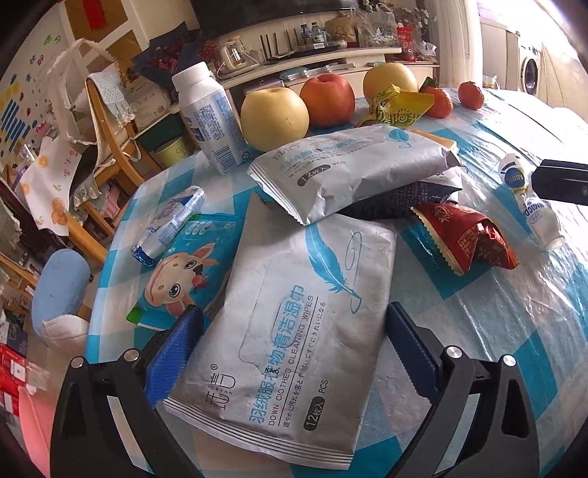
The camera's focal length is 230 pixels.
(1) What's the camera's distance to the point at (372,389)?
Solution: approx. 0.097 m
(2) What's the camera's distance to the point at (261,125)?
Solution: approx. 0.213 m
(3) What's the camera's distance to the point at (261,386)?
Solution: approx. 0.083 m
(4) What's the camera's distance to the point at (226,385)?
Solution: approx. 0.080 m
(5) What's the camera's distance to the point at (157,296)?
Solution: approx. 0.127 m
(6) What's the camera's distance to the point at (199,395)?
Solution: approx. 0.077 m
